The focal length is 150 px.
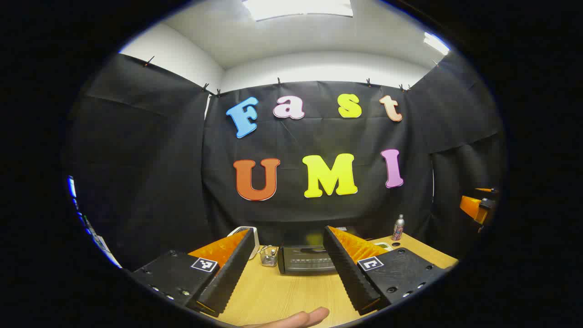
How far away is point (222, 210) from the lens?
2.730ft

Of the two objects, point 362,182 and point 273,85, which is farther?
point 273,85

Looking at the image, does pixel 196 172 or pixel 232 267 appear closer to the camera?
pixel 232 267

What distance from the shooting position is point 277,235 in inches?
30.97

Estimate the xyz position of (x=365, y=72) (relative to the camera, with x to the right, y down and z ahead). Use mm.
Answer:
(754, -1066, 1012)

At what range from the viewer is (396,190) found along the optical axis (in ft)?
2.444

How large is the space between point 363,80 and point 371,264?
1477mm

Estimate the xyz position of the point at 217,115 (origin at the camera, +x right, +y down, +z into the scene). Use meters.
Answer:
(-0.528, -0.429, 0.922)

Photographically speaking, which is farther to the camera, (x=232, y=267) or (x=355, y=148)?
(x=355, y=148)

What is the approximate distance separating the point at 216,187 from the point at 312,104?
2.984 feet

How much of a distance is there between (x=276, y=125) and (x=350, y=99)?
2.008 feet

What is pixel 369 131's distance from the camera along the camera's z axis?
862mm

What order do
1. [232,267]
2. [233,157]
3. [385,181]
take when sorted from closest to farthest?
[232,267], [385,181], [233,157]

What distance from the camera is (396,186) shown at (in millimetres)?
746

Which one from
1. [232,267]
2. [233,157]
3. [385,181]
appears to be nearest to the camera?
[232,267]

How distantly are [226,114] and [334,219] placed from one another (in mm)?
1080

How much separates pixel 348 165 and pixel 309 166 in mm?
237

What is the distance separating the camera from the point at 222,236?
821 millimetres

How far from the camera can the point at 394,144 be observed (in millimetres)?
803

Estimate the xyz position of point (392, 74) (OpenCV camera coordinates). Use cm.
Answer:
(109.3, -110.2, 92.9)

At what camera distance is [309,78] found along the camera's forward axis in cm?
101.5

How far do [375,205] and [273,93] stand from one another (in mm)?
1114

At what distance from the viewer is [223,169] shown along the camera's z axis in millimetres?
865
